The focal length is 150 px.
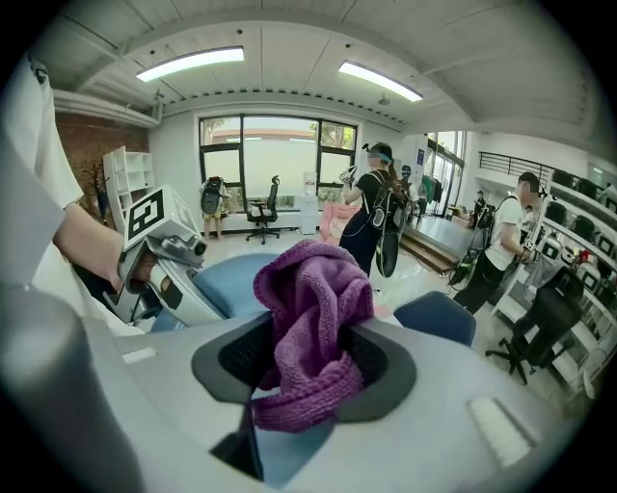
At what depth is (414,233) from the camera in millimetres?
2906

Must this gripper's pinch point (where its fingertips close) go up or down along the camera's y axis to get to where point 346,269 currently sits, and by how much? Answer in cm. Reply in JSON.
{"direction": "up", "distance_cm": 3.7}

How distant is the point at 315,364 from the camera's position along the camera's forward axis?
70 mm

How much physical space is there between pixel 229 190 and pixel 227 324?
3525mm

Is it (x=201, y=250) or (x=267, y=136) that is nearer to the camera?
(x=201, y=250)

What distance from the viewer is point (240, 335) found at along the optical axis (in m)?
0.06

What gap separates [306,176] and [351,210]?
119.4cm

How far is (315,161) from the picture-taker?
307.1 centimetres

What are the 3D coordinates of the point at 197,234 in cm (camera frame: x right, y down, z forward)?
(-14.6, -1.0, 17.2)

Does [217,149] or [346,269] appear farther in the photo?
[217,149]

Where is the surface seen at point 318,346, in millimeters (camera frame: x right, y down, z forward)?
(8, 59, 72)

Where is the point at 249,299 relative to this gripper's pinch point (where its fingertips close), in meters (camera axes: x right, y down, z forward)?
(-0.046, 0.003, 0.024)

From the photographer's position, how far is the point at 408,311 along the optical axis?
1.904 ft

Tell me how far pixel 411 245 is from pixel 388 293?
1.61 m

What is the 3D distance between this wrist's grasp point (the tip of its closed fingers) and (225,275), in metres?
0.08

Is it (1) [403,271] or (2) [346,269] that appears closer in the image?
(2) [346,269]

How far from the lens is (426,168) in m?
3.33

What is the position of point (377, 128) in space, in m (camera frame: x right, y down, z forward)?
(1.724, -2.702, 2.731)

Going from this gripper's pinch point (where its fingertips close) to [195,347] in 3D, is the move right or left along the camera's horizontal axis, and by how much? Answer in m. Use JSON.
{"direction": "left", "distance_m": 0.039}

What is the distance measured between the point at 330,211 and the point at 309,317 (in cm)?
223.9

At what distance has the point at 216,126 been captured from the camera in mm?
2288

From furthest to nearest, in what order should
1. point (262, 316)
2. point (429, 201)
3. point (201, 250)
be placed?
point (429, 201) > point (201, 250) > point (262, 316)

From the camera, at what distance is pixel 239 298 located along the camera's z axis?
13.2 cm

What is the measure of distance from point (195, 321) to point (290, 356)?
9.6 cm

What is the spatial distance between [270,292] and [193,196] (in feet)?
11.63

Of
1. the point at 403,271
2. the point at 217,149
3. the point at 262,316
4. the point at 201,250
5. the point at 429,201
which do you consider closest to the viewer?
the point at 262,316

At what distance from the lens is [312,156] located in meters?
3.01
